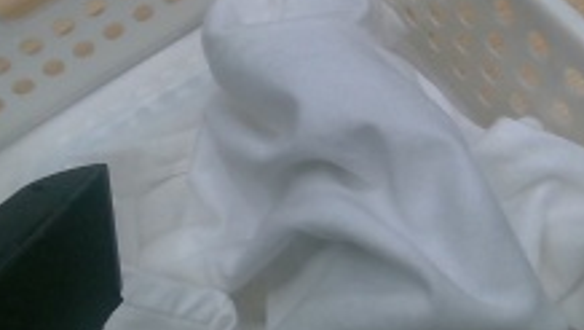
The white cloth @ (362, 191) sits 0.138 metres from the camera.
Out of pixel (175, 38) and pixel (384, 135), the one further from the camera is pixel (175, 38).
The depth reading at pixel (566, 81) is 0.154 metres.
